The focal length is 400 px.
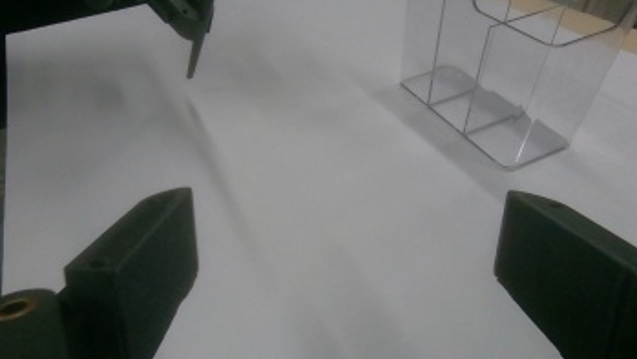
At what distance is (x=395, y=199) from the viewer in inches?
9.64

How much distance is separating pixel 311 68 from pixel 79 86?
0.211 meters

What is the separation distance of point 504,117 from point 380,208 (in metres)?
0.094

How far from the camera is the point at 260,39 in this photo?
0.402 meters

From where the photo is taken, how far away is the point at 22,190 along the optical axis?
263 millimetres

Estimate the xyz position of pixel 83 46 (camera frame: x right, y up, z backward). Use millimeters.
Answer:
(-247, 140, -408)

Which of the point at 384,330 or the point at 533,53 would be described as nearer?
the point at 384,330

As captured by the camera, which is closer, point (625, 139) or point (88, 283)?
point (88, 283)

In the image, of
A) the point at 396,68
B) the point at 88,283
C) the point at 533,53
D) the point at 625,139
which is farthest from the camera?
the point at 396,68

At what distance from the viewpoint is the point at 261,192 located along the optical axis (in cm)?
25.4

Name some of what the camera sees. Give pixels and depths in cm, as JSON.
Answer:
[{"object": "holder", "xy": [515, 64], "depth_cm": 22.1}]

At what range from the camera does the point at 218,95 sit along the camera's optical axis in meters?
0.334

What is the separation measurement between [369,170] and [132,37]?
0.313 metres

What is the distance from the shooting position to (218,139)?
293mm

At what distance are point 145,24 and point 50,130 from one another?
0.615 ft

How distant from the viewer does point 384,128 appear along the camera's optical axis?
29.4cm

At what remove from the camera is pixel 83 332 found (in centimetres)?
6.3

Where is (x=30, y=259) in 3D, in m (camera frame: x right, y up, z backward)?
(-0.167, -0.046, -0.224)
